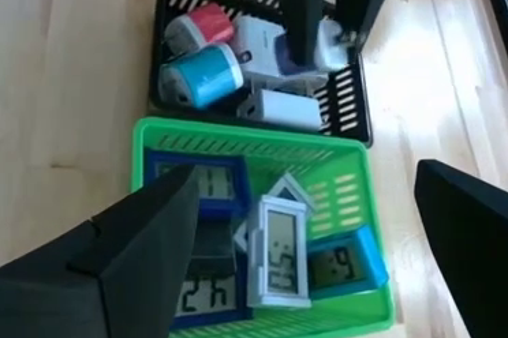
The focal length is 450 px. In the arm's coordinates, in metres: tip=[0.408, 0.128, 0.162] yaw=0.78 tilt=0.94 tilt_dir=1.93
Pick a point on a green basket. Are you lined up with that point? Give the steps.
Green basket: at (325, 161)
Spot straight below the gripper: (143, 269)
Gap right in the image ≈ 0.106 m
Gap up in the image ≈ 0.073 m
Image right, in the arm's axes = (cos(yaw), sin(yaw)) = (cos(0.78), sin(0.78)) = (0.711, 0.703)
Image up, in the arm's axes = (-sin(yaw), cos(yaw)) = (-0.703, 0.711)
Move = gap right × image right + gap up × image up = 0.106 × (0.711, 0.703) + 0.073 × (-0.703, 0.711) = (0.024, 0.126) m
New position = tip + move = (0.408, 0.128) + (0.024, 0.126) = (0.432, 0.254) m
Length of the move = √(0.024² + 0.126²) = 0.128 m
Lined up (within 0.02 m)? 0.128 ≥ 0.02, so no
